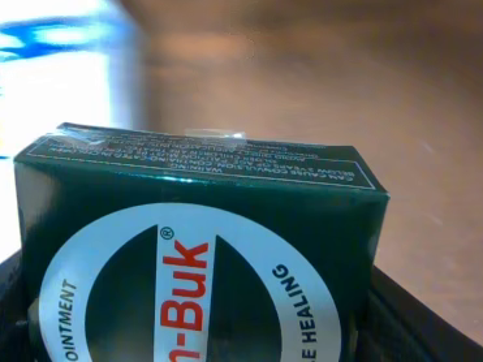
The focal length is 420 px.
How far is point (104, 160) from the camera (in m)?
0.068
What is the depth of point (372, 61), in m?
0.240
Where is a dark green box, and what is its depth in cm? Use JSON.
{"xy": [199, 237], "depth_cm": 6.6}
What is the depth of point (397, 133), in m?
0.237
